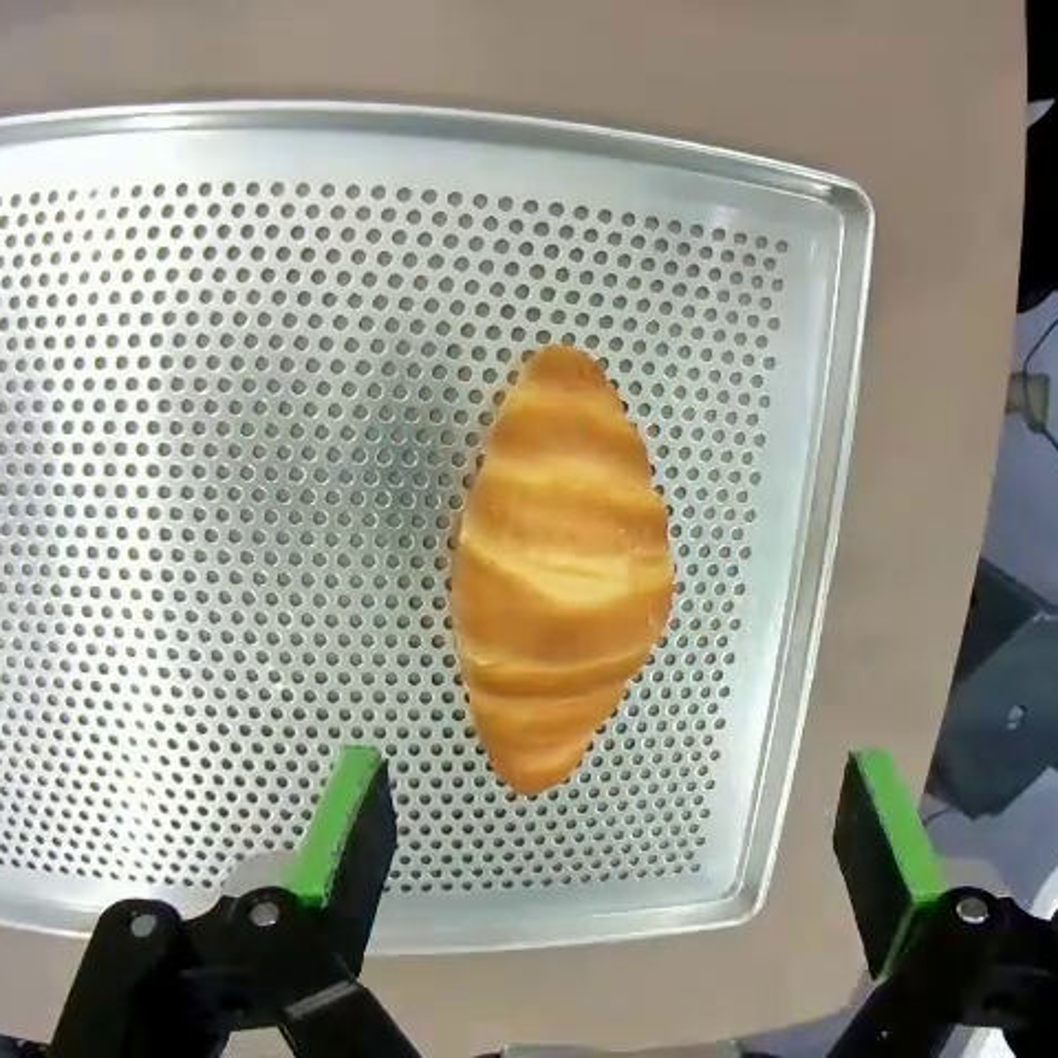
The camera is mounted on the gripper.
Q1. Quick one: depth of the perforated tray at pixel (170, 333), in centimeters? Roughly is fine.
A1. 22 cm

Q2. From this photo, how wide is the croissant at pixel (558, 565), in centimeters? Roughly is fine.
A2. 7 cm

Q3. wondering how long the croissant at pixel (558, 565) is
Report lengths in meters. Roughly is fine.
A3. 0.14 m

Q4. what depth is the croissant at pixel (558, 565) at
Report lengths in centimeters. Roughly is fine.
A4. 22 cm

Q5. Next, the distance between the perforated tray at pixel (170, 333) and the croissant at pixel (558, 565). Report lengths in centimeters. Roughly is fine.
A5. 14 cm

